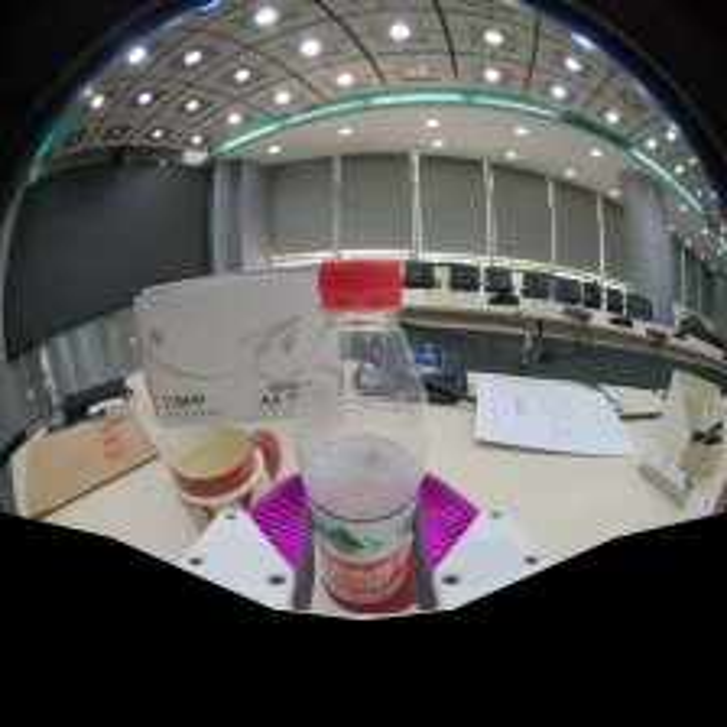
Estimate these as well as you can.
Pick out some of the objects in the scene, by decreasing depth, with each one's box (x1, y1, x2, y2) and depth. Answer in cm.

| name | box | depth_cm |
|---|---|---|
| black office chair | [402, 263, 435, 289] | 449.9 |
| black office chair | [484, 266, 519, 305] | 443.6 |
| black office chair | [448, 263, 480, 292] | 437.8 |
| black office chair | [584, 282, 604, 308] | 415.2 |
| black office chair | [523, 273, 548, 299] | 413.8 |
| black office chair | [555, 279, 581, 305] | 407.2 |
| black desk phone | [354, 344, 467, 406] | 52.2 |
| white paper sheet | [474, 373, 633, 458] | 40.8 |
| white paper box | [133, 269, 331, 428] | 36.0 |
| red and white mug | [169, 425, 282, 529] | 19.1 |

